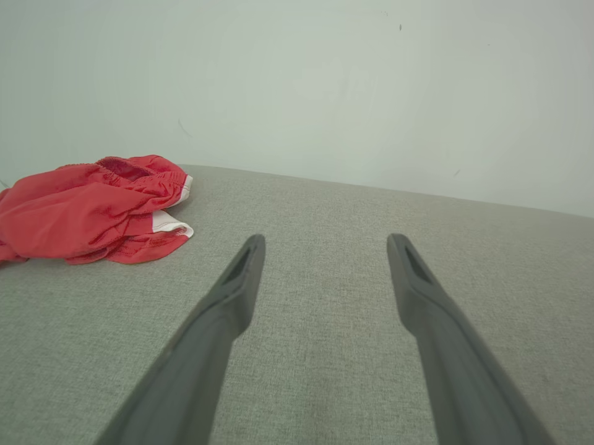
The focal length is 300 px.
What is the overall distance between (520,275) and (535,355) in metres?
0.101

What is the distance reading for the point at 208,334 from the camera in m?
0.071

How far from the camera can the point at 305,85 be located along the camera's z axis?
578 millimetres

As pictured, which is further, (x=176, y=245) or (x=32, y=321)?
(x=176, y=245)

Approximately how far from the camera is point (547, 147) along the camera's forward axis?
0.571m

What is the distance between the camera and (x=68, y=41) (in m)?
0.592

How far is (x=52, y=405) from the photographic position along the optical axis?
0.583ft

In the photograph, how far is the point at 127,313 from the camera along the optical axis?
0.232 meters

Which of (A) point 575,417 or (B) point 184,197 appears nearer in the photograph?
(A) point 575,417

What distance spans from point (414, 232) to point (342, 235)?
0.295 ft

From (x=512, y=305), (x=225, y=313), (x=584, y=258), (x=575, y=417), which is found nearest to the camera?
(x=225, y=313)

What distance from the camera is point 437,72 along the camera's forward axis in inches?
21.25

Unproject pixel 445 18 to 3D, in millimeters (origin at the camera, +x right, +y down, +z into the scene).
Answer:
(256, -354, 503)

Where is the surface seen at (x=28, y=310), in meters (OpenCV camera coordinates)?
(-0.204, 0.067, 0.233)

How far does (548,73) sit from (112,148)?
34.94 inches

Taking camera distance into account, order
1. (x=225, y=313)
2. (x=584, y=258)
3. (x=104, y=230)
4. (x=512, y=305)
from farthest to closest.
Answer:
(x=584, y=258)
(x=104, y=230)
(x=512, y=305)
(x=225, y=313)

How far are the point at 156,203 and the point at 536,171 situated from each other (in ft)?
2.348

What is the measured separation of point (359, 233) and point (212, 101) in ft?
1.448

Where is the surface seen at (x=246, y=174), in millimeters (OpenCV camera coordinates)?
(-79, -75, 484)

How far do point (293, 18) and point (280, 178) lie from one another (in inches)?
11.48

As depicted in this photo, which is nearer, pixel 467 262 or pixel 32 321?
pixel 32 321

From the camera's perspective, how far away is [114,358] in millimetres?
202

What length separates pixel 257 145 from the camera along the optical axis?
2.099 ft
